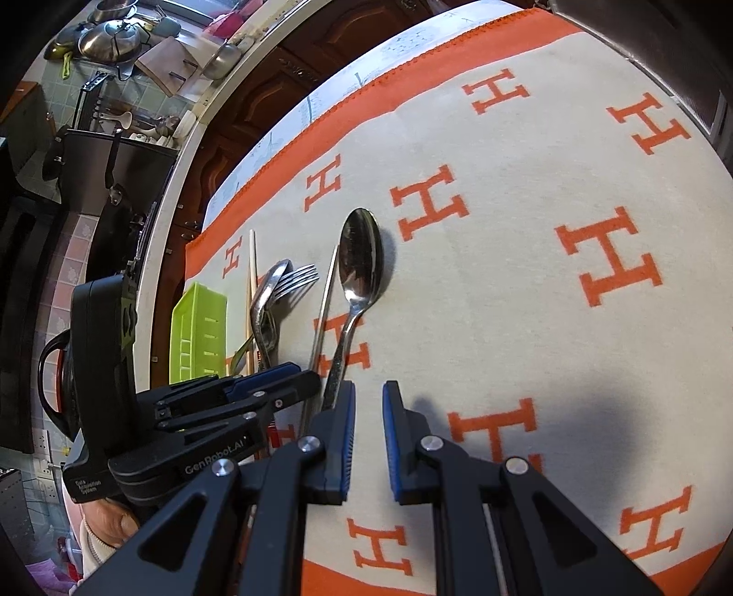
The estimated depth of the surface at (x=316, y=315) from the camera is 8.3 in.
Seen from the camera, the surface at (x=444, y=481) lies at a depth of 2.5 in.
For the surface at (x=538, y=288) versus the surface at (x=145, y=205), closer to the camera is the surface at (x=538, y=288).
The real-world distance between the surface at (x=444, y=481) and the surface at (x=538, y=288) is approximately 4.0 in.
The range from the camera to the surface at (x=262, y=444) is 4.6 in.
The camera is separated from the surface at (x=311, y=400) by 7.8 in.
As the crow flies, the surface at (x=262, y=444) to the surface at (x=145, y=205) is 39.5 in.
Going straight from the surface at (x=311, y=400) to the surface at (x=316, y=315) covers 2.5 in.
